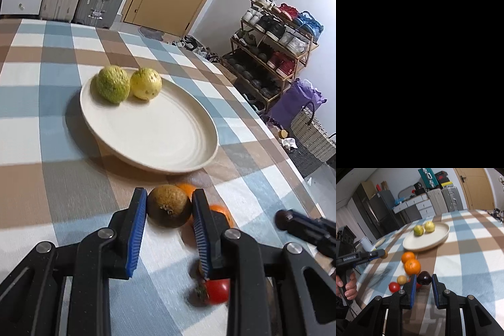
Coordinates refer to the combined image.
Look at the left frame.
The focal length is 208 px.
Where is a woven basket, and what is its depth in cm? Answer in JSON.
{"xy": [314, 135], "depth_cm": 108.7}
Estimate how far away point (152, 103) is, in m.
0.369
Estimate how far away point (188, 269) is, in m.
0.196
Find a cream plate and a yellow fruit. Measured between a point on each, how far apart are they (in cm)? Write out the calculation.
Cream plate: pixel (161, 135), depth ≈ 32.4 cm
Yellow fruit: pixel (145, 84), depth ≈ 32.8 cm
Offset in the image plane ≈ 8.8 cm
Depth offset = 32.8 - 32.4 = 0.4 cm
Distance = √(offset in the image plane² + depth offset²) = √(8.8² + 0.4²) = 8.8 cm
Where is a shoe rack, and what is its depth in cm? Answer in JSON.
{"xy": [275, 45], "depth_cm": 168.5}
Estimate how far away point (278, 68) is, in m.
1.603
